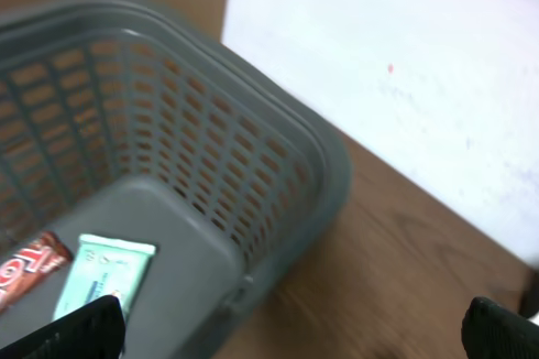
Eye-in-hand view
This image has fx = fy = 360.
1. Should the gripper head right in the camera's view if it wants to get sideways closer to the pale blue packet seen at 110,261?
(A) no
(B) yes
A
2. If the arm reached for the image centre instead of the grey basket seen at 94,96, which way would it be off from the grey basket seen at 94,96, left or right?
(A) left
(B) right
B
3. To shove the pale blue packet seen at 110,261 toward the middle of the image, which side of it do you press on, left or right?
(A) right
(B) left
B
